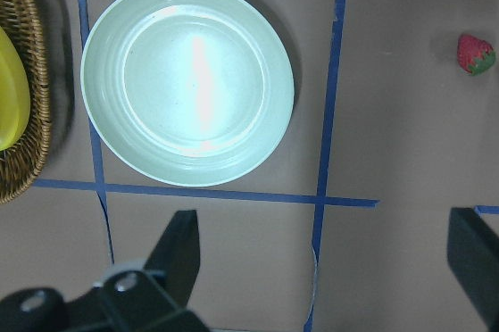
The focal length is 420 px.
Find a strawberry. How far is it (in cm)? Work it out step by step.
Position in the image: (475, 52)
Edge pixels: (459, 39), (488, 68)
Size in the image = sqrt((488 - 459)^2 + (68 - 39)^2) = 41 px
Physical size: about 3.8 cm
Distance = focal length * physical size / size in the image = 420 * 3.8 / 41 = 38.9 cm
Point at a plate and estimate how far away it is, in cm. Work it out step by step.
Position in the image: (187, 78)
Edge pixels: (81, 83), (293, 83)
Size in the image = 293 - 81 = 212 px
Physical size: about 19.7 cm
Distance = focal length * physical size / size in the image = 420 * 19.7 / 212 = 39.0 cm
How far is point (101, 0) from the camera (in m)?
0.387
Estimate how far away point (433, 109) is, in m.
0.418
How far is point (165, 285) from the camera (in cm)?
10.8
